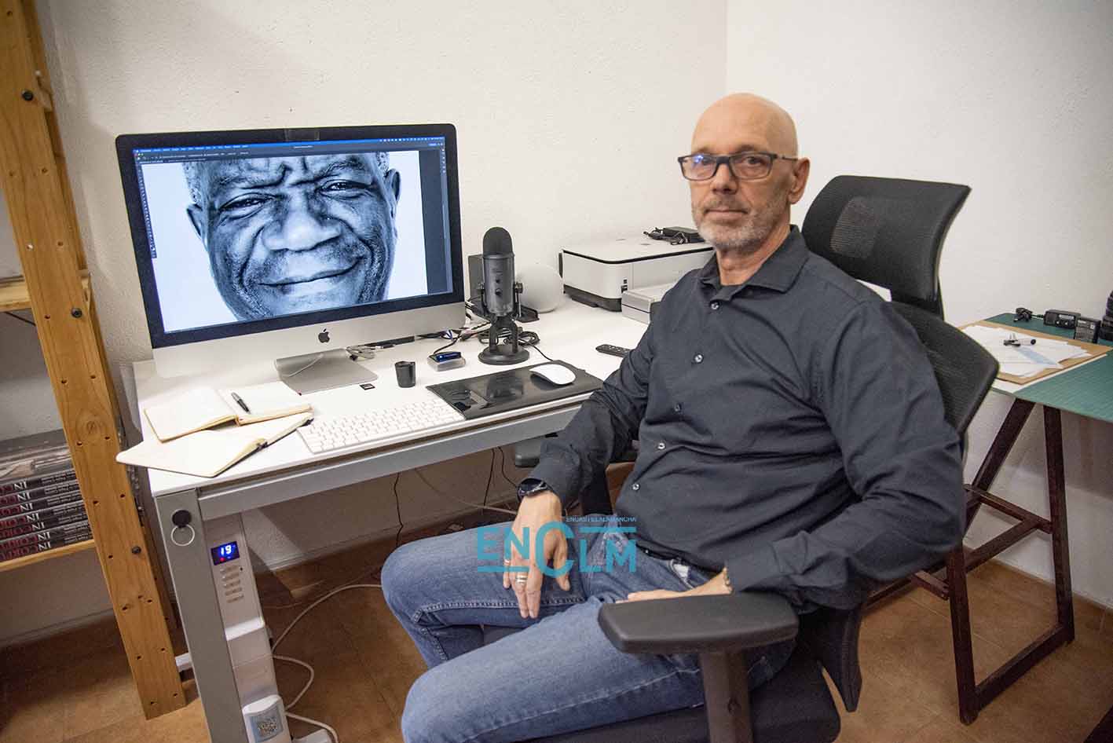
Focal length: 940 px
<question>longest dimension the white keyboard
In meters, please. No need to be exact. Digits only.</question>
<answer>0.3</answer>
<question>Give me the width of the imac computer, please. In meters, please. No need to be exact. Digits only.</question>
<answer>0.6</answer>
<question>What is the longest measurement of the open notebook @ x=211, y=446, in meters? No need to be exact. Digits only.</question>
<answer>0.3</answer>
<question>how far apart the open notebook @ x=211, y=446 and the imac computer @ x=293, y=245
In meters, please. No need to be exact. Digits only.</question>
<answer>0.4</answer>
